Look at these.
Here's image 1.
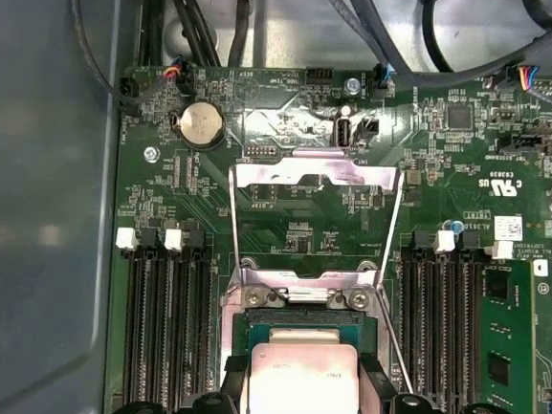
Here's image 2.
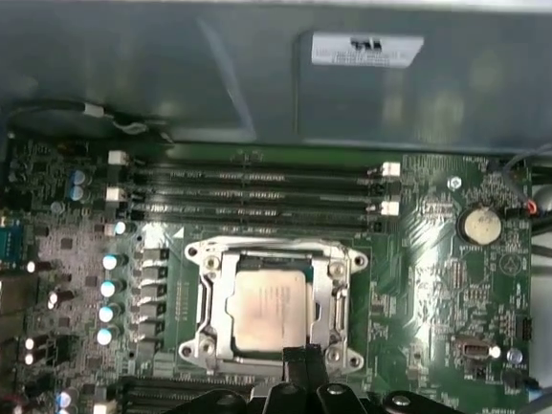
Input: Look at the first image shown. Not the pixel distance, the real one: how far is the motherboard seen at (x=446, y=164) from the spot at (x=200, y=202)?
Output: It's about 0.117 meters.
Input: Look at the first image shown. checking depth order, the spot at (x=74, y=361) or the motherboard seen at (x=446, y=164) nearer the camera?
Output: The spot at (x=74, y=361) is closest.
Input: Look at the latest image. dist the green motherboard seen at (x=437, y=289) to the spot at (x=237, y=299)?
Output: Roughly 0.111 meters in a straight line.
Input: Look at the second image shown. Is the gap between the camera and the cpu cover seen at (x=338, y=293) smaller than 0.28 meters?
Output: yes
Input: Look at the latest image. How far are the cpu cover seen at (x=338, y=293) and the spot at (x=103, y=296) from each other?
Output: They're about 0.133 meters apart.
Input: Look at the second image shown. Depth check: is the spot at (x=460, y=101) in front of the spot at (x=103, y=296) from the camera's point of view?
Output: yes
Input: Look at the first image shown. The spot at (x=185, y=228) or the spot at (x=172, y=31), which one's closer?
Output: The closer one is the spot at (x=185, y=228).
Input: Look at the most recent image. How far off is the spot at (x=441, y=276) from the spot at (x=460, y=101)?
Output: It comes to 0.105 meters.
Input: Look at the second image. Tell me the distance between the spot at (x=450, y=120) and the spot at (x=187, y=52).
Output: About 0.116 meters.
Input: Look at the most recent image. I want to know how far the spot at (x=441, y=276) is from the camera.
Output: Approximately 0.209 meters.
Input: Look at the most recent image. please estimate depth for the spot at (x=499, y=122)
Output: Roughly 0.166 meters from the viewpoint.
